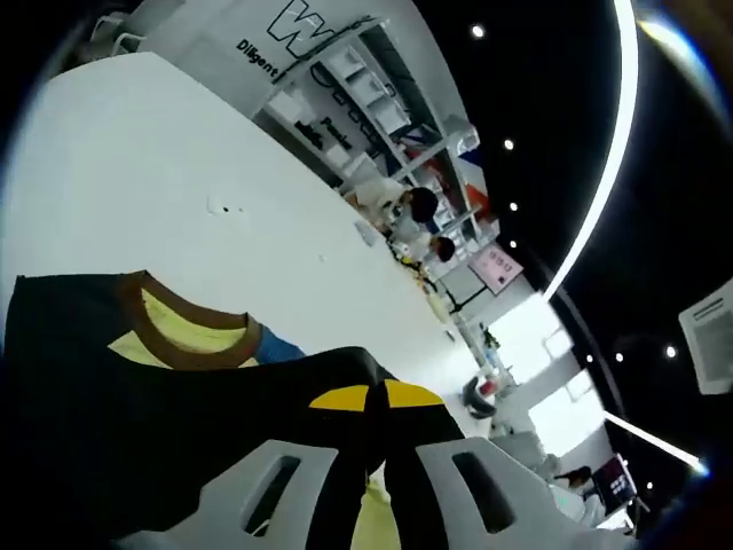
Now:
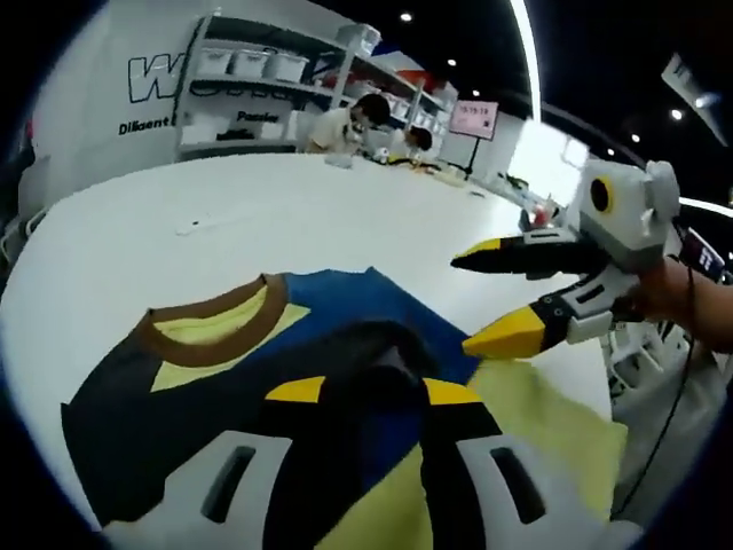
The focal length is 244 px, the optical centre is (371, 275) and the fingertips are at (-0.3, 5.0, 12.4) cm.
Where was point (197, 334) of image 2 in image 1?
[172, 329]
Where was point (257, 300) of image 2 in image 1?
[232, 336]
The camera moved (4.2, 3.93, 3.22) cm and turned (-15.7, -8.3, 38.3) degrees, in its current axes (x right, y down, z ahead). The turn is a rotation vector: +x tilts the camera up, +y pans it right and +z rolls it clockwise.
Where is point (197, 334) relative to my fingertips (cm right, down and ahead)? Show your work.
Match in image 1: (172, 329)
Lens distortion: too large to triangulate
Depth by eye: about 14.3 cm
Right of the camera: about -12.9 cm
Down from the camera: about 4.4 cm
From the fingertips = (right, down, depth) - fingertips = (-12.9, 4.4, 14.3) - (-0.3, 5.0, 12.4) = (-12.6, -0.6, 1.9) cm
Between the fingers? no
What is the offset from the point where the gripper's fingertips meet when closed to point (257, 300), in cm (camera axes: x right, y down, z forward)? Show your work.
Match in image 1: (232, 336)
Lens distortion: noticeable, but triangulation still works here
Without the rotation = (232, 336) rotated by (15.7, 8.3, -38.3) degrees = (319, 324)
Disparity in x = 319 - 257 = 62 px
Pixels from centre = 319 - 371 = -52 px
Depth = (focal length * move right - pixels from centre * move ahead) / disparity = (244 * 4.2 - (-52) * 3.22) / 62 = (1024.8 - (-167.44)) / 62 = 1192.24 / 62 = 19.2 cm
Right of the camera: about -9.8 cm
Down from the camera: about 2.2 cm
From the fingertips = (right, down, depth) - fingertips = (-9.8, 2.2, 19.2) - (-0.3, 5.0, 12.4) = (-9.5, -2.8, 6.8) cm
Between the fingers? no
